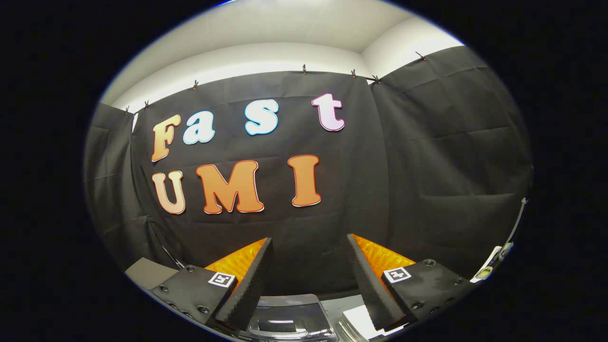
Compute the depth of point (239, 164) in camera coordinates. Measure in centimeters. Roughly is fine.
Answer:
81 cm
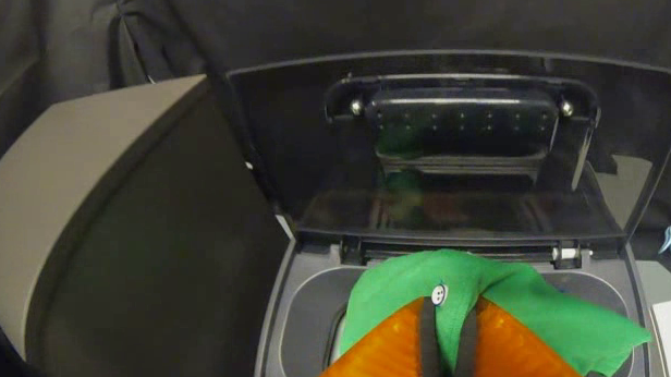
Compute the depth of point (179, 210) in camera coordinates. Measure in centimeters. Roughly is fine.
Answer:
29 cm
